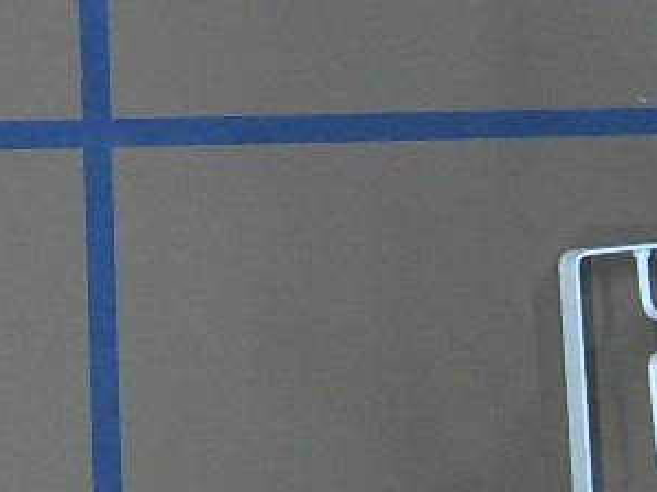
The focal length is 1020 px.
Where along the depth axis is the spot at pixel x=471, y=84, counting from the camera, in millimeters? It's roughly 379 millimetres from the lens.
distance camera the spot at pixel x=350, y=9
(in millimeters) Roughly 371 millimetres.
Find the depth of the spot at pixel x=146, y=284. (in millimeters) Looks like 359 millimetres.
